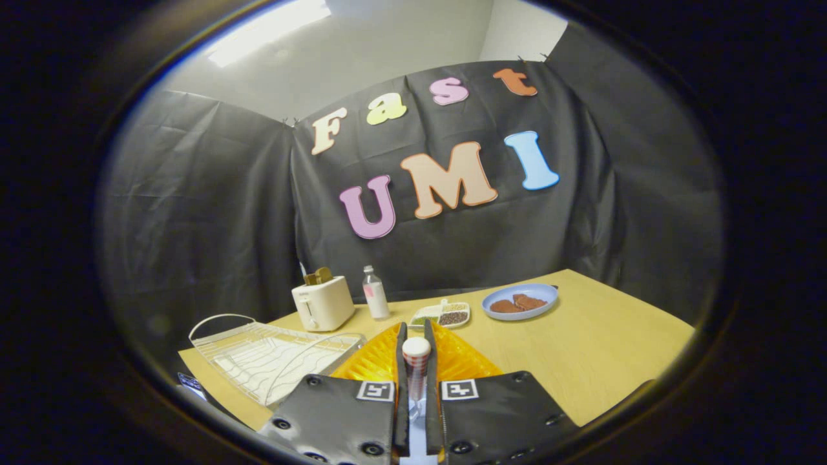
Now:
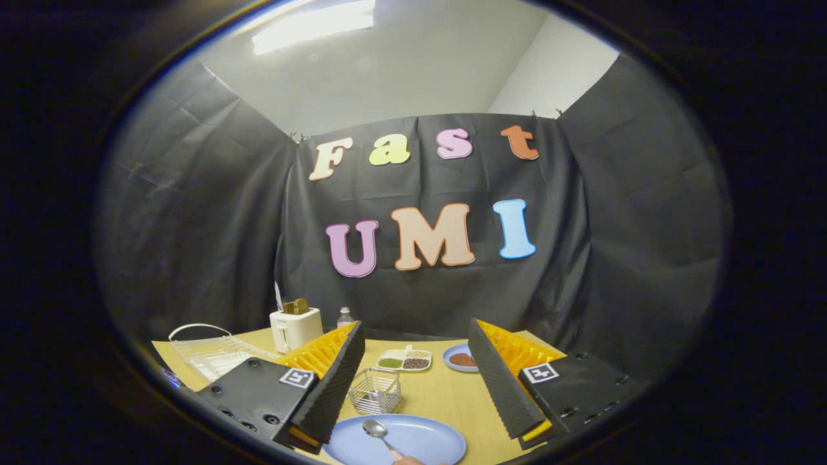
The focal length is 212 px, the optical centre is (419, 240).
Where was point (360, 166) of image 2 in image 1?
[359, 130]
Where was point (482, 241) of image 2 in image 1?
[501, 176]
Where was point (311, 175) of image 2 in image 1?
[313, 150]
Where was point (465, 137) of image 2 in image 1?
[458, 83]
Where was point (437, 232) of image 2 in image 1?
[451, 173]
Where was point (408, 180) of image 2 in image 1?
[411, 131]
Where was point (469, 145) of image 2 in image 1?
[464, 90]
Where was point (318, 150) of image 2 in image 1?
[314, 127]
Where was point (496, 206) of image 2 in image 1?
[507, 140]
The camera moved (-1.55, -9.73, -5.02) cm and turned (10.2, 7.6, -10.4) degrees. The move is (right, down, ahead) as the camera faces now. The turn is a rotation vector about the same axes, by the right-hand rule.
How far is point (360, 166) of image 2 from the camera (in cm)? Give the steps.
Match in image 1: (359, 130)
Lens distortion: too large to triangulate
Depth ≈ 111.1 cm
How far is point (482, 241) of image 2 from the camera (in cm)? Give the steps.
Match in image 1: (501, 176)
Lens distortion: too large to triangulate
Depth ≈ 92.7 cm
